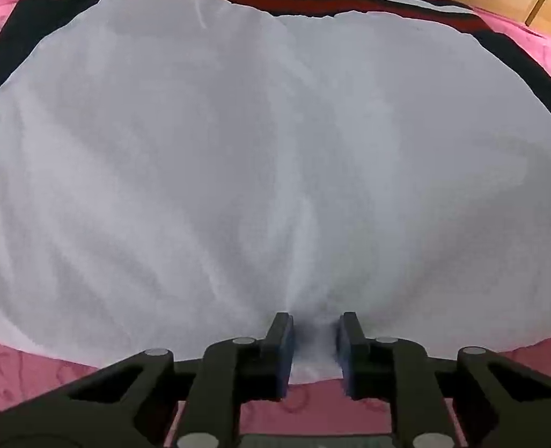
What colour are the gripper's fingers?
Black
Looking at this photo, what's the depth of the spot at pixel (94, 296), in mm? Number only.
149
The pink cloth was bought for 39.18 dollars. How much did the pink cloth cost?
The pink cloth cost 39.18 dollars.
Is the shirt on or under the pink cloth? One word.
On
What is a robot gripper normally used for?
It is used for grasping and holding objects.
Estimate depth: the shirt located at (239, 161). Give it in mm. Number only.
179
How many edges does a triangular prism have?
Nine edges
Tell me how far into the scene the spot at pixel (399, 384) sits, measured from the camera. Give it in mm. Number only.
78
